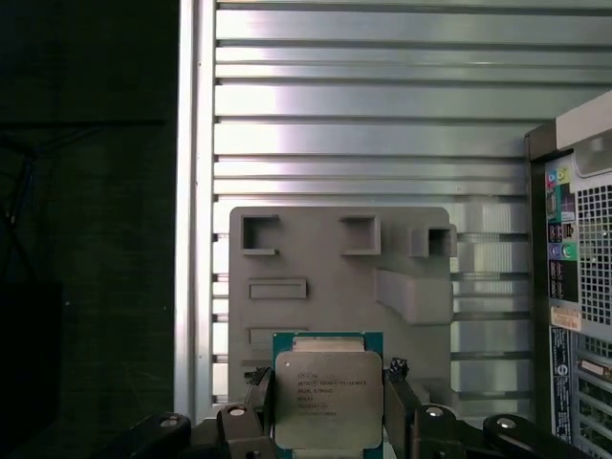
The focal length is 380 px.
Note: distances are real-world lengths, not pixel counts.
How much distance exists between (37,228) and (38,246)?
0.059m

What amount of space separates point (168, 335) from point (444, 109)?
108.6 centimetres

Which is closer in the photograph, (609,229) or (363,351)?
(363,351)

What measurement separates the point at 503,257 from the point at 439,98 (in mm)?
176

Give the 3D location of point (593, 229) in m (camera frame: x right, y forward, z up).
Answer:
(0.239, 0.310, 0.004)

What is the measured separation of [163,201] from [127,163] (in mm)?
172

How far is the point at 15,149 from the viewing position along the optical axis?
1.040m

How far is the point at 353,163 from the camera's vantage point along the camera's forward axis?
0.385 metres

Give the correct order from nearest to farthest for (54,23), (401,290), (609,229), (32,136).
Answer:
(401,290) → (609,229) → (32,136) → (54,23)

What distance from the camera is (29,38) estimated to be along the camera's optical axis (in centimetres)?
123.5

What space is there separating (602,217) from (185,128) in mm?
381

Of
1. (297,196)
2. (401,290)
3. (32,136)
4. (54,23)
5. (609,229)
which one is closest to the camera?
(401,290)

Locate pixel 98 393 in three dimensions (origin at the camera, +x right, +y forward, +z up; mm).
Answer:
(-654, 1185, -502)

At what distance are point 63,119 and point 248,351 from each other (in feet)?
4.039

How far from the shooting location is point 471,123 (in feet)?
1.275

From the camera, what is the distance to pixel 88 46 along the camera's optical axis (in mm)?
1232

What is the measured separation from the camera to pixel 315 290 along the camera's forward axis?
372 mm

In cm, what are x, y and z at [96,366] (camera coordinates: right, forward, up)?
(-66.1, 118.8, -41.8)

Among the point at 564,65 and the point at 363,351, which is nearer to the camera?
the point at 363,351

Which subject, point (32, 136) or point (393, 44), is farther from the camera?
point (32, 136)

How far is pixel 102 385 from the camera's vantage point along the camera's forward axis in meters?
1.186

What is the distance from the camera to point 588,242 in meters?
0.316

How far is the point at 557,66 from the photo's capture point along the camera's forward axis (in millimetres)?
392
